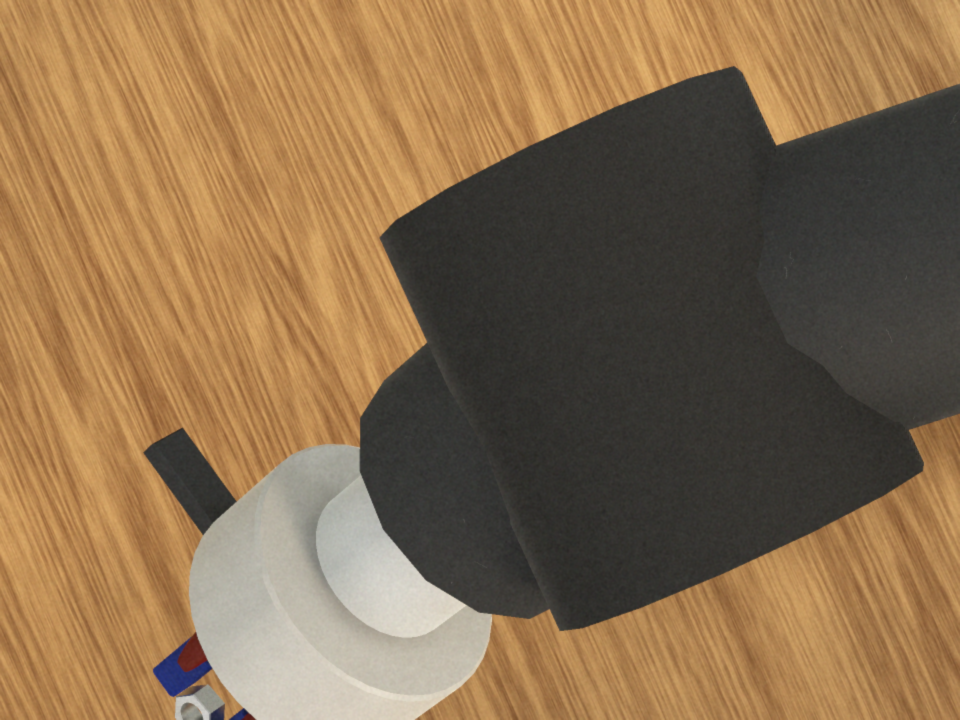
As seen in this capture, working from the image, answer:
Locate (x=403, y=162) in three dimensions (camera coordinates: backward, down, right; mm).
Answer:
(-1054, -85, -33)

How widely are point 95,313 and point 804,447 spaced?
572 millimetres

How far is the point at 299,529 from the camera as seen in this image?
636 mm

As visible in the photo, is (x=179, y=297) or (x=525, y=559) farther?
(x=179, y=297)

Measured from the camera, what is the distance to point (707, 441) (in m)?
0.528

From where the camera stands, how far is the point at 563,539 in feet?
1.792

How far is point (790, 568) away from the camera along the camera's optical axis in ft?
3.436

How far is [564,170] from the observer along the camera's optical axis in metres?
0.530

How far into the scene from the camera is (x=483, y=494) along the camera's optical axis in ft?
1.874

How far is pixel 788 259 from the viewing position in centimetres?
53.5

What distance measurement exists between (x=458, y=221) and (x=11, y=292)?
1.799 ft

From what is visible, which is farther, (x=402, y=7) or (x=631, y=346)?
(x=402, y=7)

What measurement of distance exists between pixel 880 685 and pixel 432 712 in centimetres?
19.1

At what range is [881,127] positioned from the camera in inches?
21.63

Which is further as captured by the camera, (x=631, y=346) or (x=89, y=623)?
(x=89, y=623)

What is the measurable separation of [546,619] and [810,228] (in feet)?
1.737

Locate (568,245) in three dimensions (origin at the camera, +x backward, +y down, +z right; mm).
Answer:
(-529, -25, 19)

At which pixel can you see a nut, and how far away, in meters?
(201, 700), 0.699 meters
